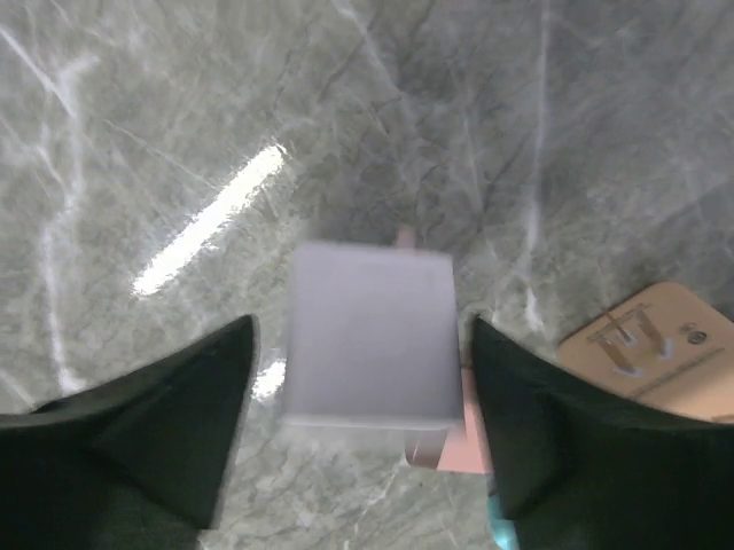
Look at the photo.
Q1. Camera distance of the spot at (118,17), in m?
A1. 0.148

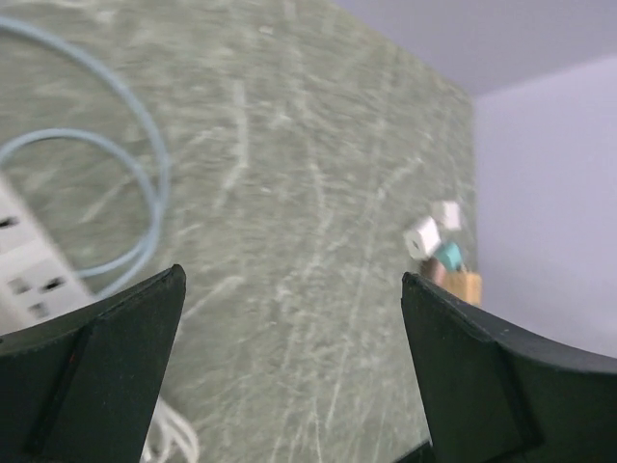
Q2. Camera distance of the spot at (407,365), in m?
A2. 0.639

